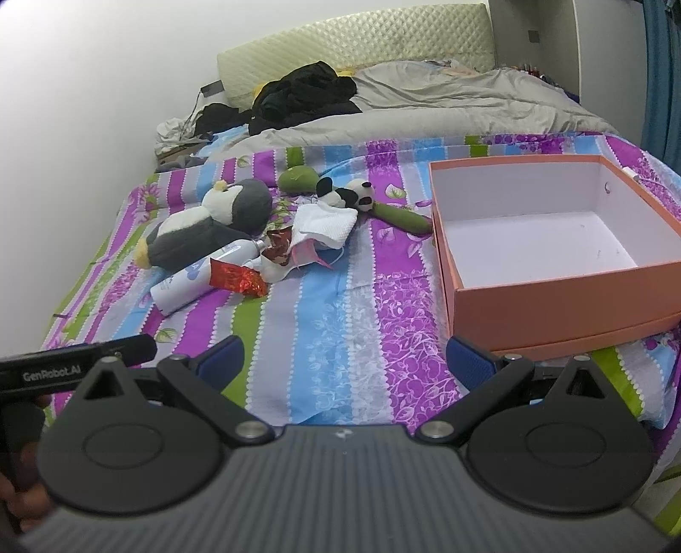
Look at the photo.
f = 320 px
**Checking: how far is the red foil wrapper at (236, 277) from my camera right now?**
~49.6 centimetres

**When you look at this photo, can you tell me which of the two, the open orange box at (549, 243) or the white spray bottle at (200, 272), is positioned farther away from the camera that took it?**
the white spray bottle

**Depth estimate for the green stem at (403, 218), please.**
~54.4 centimetres

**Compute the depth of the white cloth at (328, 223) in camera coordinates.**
~48.6 centimetres

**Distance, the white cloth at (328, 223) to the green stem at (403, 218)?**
~14.1 centimetres

